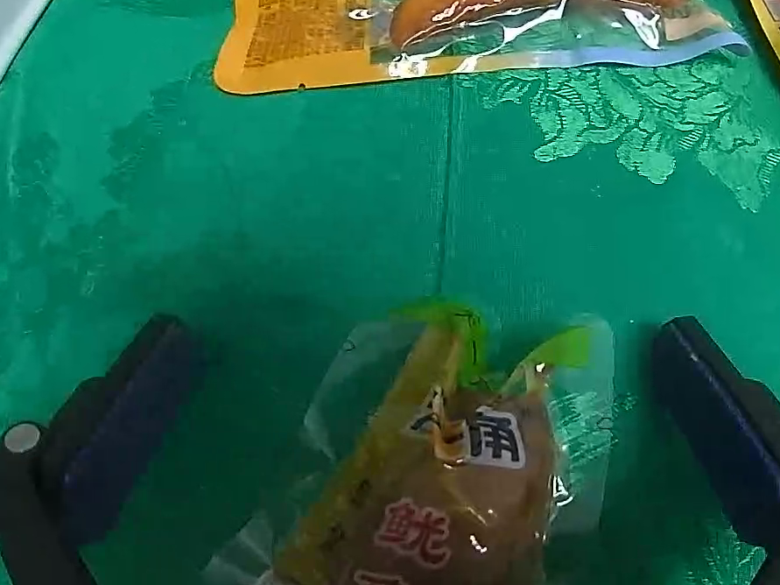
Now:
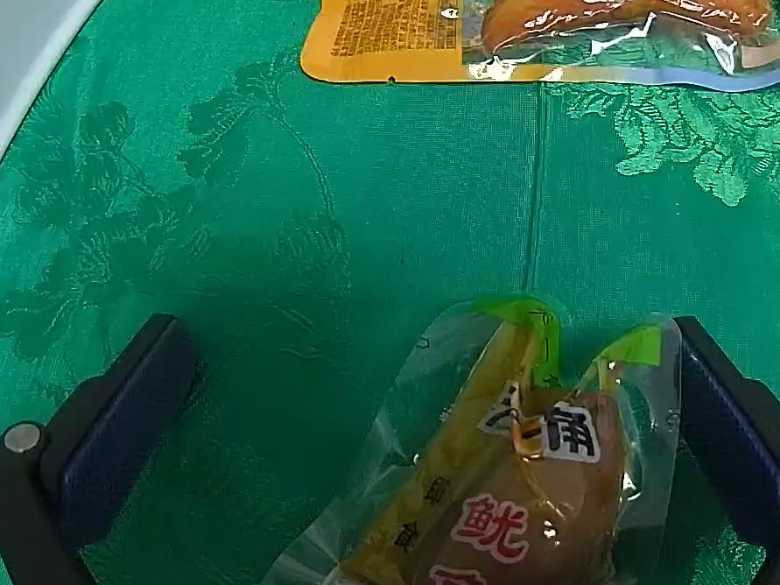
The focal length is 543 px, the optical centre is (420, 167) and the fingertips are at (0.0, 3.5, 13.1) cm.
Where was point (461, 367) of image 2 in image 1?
[387, 369]
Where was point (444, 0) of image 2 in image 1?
[352, 1]
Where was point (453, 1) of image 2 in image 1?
[361, 1]
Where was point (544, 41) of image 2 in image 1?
[453, 33]
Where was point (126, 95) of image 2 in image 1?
[54, 125]
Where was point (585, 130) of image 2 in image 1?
[500, 119]
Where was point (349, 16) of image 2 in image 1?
[261, 26]
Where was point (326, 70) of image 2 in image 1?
[238, 83]
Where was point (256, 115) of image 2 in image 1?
[173, 134]
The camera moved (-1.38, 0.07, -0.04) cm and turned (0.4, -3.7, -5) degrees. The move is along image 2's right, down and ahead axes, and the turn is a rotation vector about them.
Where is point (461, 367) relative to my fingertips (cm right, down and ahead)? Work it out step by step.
In image 1: (387, 369)
Lens distortion: too large to triangulate
Estimated depth: about 10.8 cm
Right of the camera: about 0.9 cm
Down from the camera: about 4.2 cm
From the fingertips = (right, down, depth) - fingertips = (0.9, 4.2, 10.8) - (0.0, 3.5, 13.1) = (0.9, 0.7, -2.3) cm
Between the fingers? yes
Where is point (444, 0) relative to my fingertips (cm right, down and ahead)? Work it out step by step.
In image 1: (352, 1)
Lens distortion: too large to triangulate
Estimated depth: about 16.9 cm
Right of the camera: about 0.8 cm
Down from the camera: about -5.4 cm
From the fingertips = (right, down, depth) - fingertips = (0.8, -5.4, 16.9) - (0.0, 3.5, 13.1) = (0.8, -8.9, 3.8) cm
Between the fingers? no
